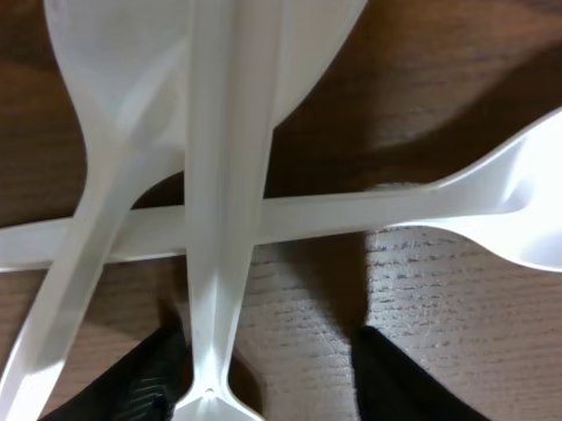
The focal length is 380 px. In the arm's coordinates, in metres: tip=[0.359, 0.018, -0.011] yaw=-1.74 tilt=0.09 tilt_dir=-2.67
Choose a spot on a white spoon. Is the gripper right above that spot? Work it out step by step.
White spoon: pixel (539, 202)
Spot straight below the gripper: (257, 341)
Gap right in the image ≈ 0.049 m
Gap up in the image ≈ 0.046 m
Image right, in the arm's axes = (cos(yaw), sin(yaw)) = (cos(-1.74), sin(-1.74)) = (-0.168, -0.986)
Image up, in the arm's axes = (-sin(yaw), cos(yaw)) = (0.986, -0.168)
Move = gap right × image right + gap up × image up = 0.049 × (-0.168, -0.986) + 0.046 × (0.986, -0.168) = (0.037, -0.056) m
Goal = tip + move = (0.359, 0.018) + (0.037, -0.056) = (0.396, -0.038) m
Distance to move = √(0.037² + (-0.056)²) = 0.067 m
Lined up (within 0.02 m)? 0.067 ≥ 0.02, so no
